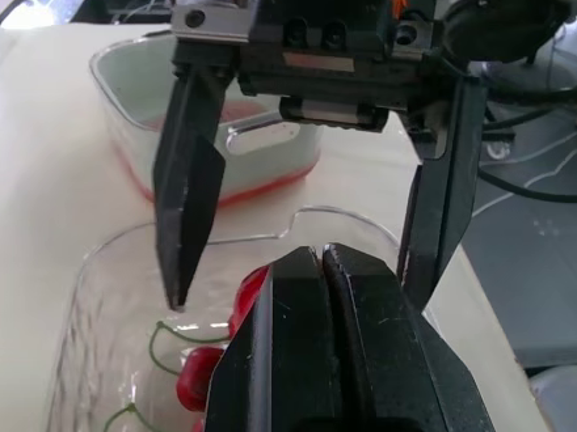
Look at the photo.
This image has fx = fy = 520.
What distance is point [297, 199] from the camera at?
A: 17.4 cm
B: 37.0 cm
B

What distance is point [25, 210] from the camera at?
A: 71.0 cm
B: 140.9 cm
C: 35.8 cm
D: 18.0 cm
C

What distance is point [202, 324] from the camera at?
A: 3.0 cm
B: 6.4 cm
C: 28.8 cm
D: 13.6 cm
C

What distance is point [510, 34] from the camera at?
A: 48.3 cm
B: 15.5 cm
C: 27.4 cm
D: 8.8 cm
C

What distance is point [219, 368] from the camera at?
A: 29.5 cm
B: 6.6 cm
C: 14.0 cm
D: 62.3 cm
B

